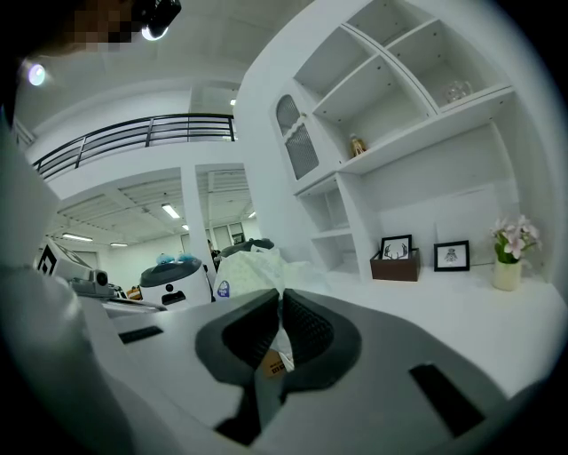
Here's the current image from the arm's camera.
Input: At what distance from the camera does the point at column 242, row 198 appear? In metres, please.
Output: 4.04 metres
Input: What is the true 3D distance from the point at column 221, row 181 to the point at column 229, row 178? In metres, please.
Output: 0.21 metres
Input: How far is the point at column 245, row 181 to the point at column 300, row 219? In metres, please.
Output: 2.53 metres
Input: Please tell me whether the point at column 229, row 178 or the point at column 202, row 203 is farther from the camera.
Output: the point at column 202, row 203
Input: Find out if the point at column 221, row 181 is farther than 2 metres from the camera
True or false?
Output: true
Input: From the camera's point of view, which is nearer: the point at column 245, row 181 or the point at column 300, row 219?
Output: the point at column 300, row 219
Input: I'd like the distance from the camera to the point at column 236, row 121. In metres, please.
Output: 2.06 metres
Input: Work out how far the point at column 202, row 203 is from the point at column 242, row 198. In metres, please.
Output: 1.20 metres
